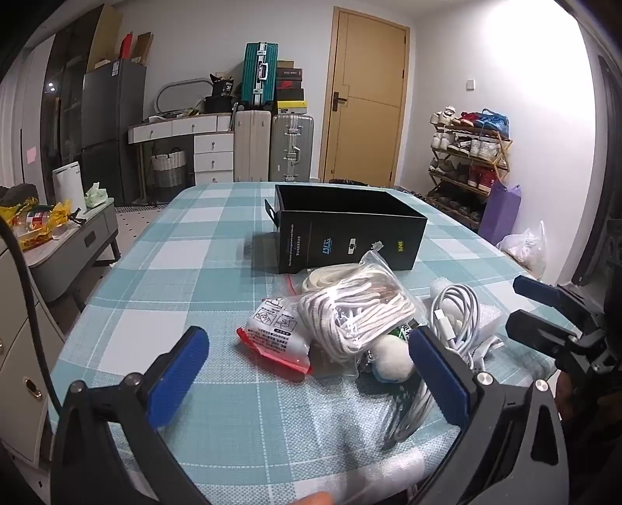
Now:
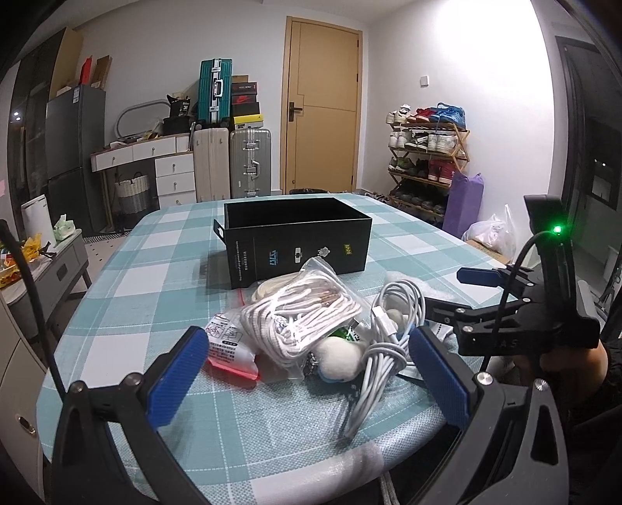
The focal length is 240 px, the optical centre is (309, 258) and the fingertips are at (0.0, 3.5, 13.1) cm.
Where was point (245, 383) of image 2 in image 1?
[293, 376]
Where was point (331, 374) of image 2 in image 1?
[387, 374]
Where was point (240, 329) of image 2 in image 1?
[296, 318]
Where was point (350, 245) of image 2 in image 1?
[403, 242]
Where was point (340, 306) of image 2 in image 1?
[397, 304]
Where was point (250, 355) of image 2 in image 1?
[304, 346]
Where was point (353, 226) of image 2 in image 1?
[408, 223]
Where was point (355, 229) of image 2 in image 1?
[410, 227]
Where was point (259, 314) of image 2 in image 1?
[320, 305]
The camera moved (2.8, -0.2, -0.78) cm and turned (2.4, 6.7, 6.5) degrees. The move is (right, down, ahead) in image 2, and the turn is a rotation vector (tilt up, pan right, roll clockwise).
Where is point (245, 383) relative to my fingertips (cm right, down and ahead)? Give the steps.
In image 1: (293, 376)
Lens distortion: too large to triangulate
Estimated depth ≈ 15.5 cm
Right of the camera ≈ -4.8 cm
Down from the camera ≈ 9.3 cm
From the fingertips = (right, down, depth) - fingertips = (-4.8, 9.3, 15.5) - (0.0, 3.5, 13.1) = (-4.8, 5.8, 2.4) cm
Between the fingers? no
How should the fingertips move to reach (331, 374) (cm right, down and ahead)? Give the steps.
In image 1: (387, 374)
Lens distortion: too large to triangulate
Estimated depth ≈ 14.7 cm
Right of the camera ≈ 1.4 cm
Down from the camera ≈ 7.8 cm
From the fingertips = (right, down, depth) - fingertips = (1.4, 7.8, 14.7) - (0.0, 3.5, 13.1) = (1.4, 4.3, 1.6) cm
Between the fingers? no
